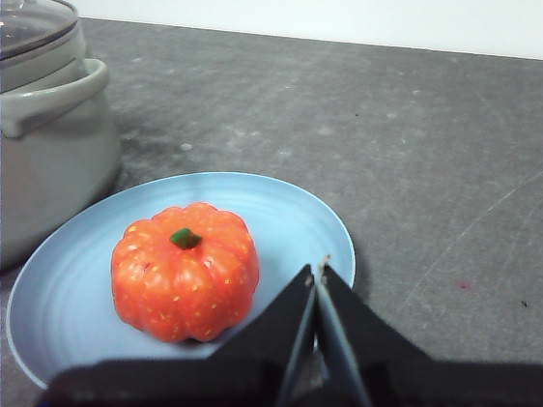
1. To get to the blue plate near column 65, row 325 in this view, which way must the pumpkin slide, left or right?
left
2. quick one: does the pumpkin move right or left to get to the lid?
left
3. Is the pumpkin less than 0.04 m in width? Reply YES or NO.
NO
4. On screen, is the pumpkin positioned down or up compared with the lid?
down
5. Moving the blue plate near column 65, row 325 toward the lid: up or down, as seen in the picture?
up
